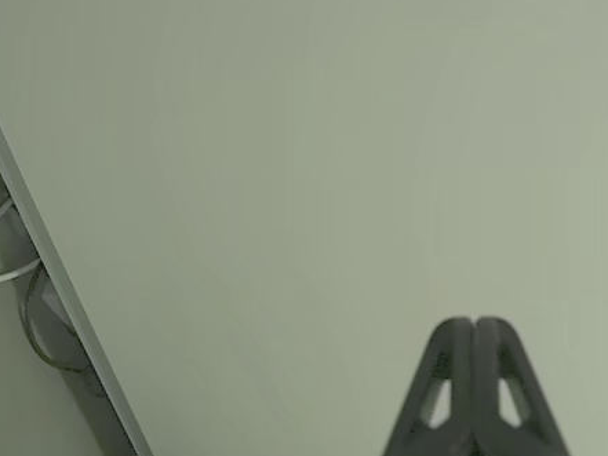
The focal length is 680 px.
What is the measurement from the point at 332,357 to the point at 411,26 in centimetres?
38.2

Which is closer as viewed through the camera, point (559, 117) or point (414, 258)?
point (559, 117)

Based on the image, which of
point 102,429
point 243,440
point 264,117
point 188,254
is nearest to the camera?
point 264,117

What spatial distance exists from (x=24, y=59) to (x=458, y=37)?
1.248 feet

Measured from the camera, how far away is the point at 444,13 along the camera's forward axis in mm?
577

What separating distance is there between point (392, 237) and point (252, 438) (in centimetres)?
35.3

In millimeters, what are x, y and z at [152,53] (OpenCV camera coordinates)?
(-125, -150, 653)

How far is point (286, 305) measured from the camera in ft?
2.51

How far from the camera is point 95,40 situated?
0.66 meters

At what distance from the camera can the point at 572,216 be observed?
639 millimetres

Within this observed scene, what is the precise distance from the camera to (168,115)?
67.9cm

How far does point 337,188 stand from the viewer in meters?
0.68

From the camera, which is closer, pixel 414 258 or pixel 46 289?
pixel 414 258

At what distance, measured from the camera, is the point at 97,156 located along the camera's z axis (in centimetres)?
71.8

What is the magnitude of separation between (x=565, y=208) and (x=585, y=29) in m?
0.17

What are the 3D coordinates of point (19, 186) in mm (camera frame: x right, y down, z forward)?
(-268, -37, 753)

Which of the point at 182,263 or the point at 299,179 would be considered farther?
the point at 182,263

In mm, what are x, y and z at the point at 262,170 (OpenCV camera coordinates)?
(-36, -55, 688)

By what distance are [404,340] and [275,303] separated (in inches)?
5.78

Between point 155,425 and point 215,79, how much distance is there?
0.47m

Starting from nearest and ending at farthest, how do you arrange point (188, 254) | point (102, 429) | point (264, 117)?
point (264, 117)
point (188, 254)
point (102, 429)

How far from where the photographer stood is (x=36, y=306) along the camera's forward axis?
0.87 meters

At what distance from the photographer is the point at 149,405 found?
0.88 meters
